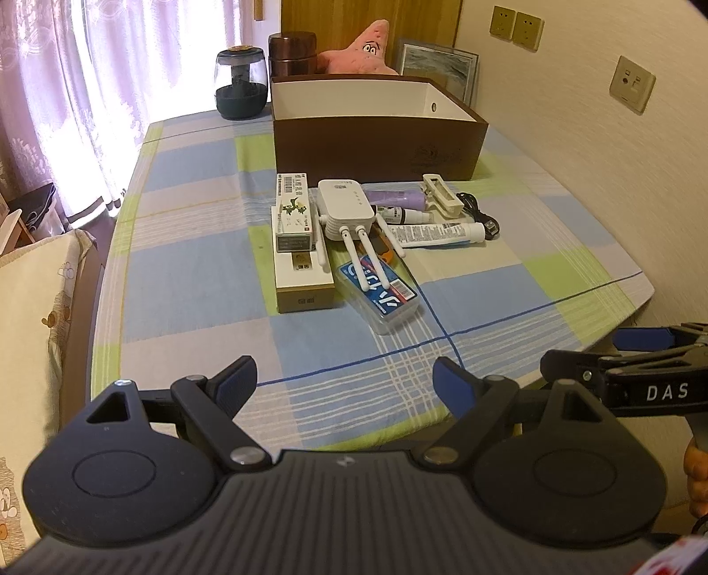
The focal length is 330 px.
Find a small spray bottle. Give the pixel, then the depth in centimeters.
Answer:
(404, 217), 44.2 centimeters

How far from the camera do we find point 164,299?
1.128 feet

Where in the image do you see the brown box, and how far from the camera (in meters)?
(376, 146), 0.465 meters

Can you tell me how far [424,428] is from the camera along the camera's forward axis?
0.282 meters

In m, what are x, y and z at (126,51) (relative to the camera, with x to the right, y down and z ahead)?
(-1.020, -1.069, 0.989)

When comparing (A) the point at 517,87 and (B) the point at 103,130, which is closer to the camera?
(A) the point at 517,87

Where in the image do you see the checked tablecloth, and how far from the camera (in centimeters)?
(199,274), 37.1 centimeters

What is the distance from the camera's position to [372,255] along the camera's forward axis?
0.354 meters

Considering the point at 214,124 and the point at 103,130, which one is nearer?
the point at 214,124

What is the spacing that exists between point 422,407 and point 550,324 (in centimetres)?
20.7

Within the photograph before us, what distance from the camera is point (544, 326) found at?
355 millimetres

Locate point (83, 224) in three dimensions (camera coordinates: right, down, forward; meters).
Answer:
(-1.581, -0.345, 1.506)

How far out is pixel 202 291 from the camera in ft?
1.167

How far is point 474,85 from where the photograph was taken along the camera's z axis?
0.751m

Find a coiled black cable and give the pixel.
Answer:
(480,214)

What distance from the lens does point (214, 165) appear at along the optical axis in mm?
529

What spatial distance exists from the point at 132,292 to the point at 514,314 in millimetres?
469

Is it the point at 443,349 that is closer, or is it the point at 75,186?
the point at 443,349

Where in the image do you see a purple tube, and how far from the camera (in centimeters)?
(398, 196), 45.7 centimeters

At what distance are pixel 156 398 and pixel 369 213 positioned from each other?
335 millimetres

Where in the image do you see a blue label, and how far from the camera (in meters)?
(378, 292), 0.335 meters

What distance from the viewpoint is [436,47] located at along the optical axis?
0.690 meters

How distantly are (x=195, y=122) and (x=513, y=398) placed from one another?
80.8 cm
